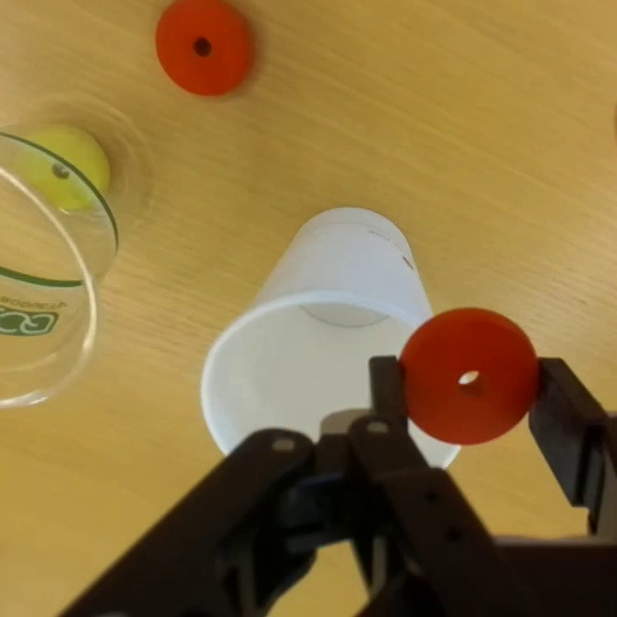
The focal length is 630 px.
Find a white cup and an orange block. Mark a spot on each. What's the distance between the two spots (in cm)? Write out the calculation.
White cup: at (348, 266), depth ≈ 20.9 cm
Orange block: at (468, 345), depth ≈ 16.0 cm
Offset across the image ≈ 3.9 cm
Depth offset = 20.9 − 16.0 = 4.9 cm
Distance = √(offset across the image² + depth offset²) = √(3.9² + 4.9²) = 6.3 cm
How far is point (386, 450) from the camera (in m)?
0.12
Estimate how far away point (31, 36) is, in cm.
25.5
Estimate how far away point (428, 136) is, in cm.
26.9
